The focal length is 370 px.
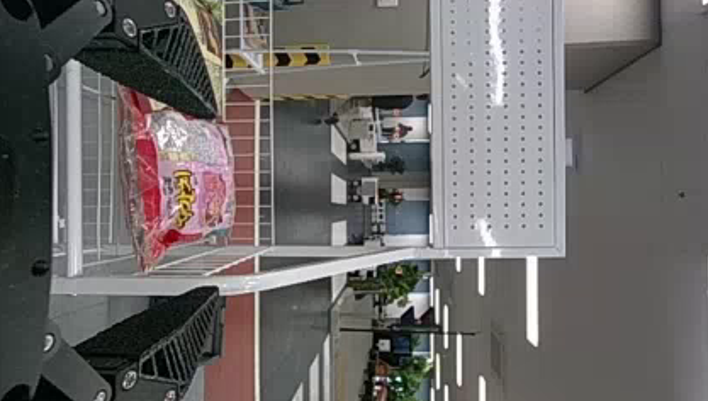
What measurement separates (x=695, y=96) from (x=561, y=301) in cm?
205.8

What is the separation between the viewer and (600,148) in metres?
2.62

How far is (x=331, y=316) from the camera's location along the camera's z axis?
664.7cm

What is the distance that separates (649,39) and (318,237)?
4867 mm

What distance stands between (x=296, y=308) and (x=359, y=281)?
405.3cm

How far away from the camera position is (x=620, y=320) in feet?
7.83

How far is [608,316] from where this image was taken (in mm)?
2518

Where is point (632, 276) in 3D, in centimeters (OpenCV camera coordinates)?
(175.0, 47.6, 226.5)

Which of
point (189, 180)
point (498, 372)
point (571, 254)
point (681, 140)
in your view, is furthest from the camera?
point (498, 372)

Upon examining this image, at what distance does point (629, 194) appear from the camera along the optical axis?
230.0 cm

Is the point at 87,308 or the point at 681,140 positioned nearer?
the point at 87,308

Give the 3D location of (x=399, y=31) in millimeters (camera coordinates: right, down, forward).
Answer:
(276, -1019, 2211)

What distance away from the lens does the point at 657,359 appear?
203.6 centimetres

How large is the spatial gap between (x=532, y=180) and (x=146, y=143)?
529mm

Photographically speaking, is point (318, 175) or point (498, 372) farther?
point (318, 175)

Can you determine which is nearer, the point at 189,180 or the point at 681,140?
the point at 189,180

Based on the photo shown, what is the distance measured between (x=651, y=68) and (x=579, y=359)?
2.21m

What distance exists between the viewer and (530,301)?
12.977 ft

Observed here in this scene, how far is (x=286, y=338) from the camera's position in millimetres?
4294

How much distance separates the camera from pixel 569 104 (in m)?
3.08

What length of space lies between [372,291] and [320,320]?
2.80 meters

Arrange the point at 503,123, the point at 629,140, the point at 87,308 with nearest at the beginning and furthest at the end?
the point at 503,123 < the point at 87,308 < the point at 629,140

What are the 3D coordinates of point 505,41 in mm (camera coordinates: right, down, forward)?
(235, -247, 566)
